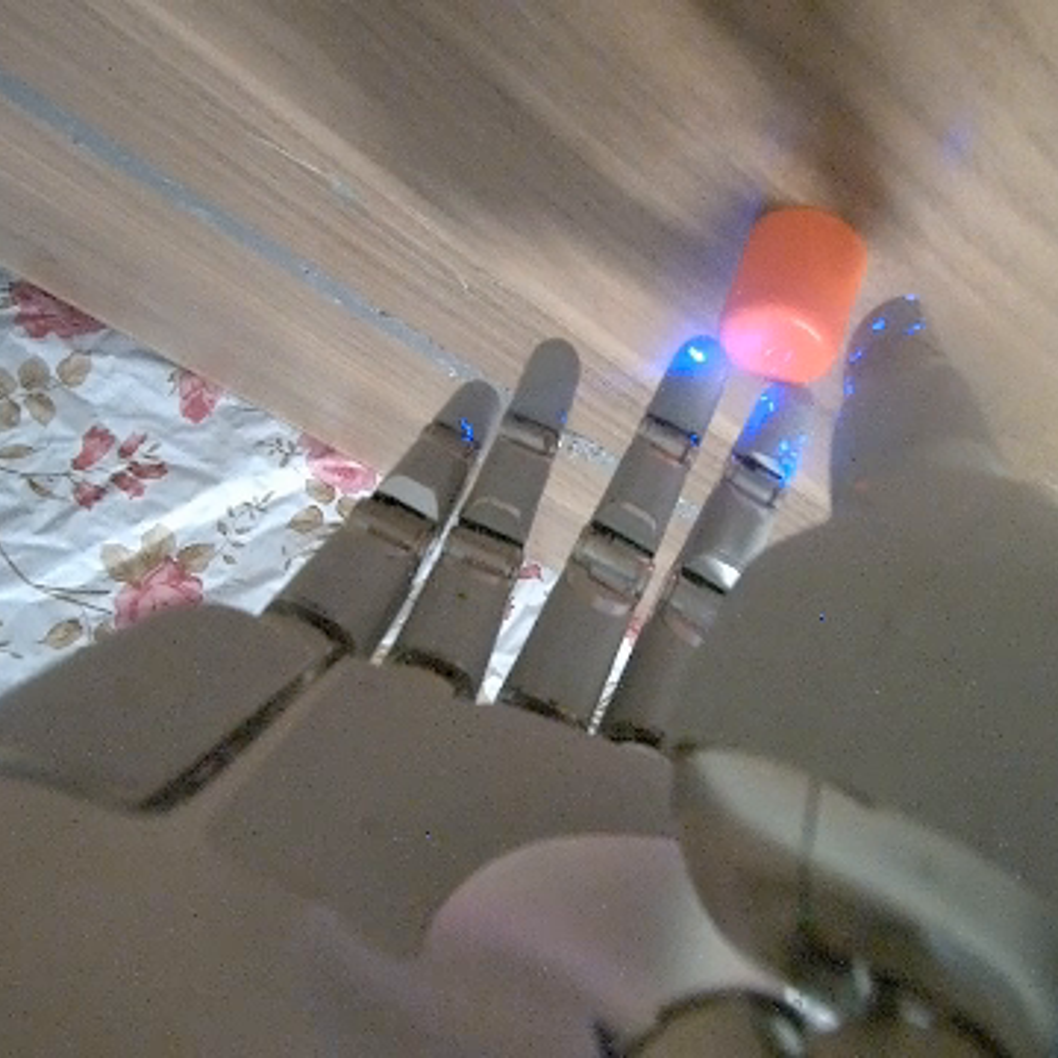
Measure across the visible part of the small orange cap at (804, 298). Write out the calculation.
Real size ≈ 2.3 cm
Endpoints: (736, 276), (848, 313)
Size in pixels = √((848 − 736)² + (313 − 276)²) = 118 px
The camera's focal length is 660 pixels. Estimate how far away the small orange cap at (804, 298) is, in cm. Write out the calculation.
Distance = focal length × real size ÷ size in pixels = 660 × 2.3 ÷ 118 = 12.9 cm
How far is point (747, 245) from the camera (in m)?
0.15
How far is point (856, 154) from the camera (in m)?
0.13
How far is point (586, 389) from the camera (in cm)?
25.3
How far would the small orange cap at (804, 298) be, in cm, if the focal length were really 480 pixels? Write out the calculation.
Distance = focal length × real size ÷ size in pixels = 480 × 2.3 ÷ 118 = 9.4 cm
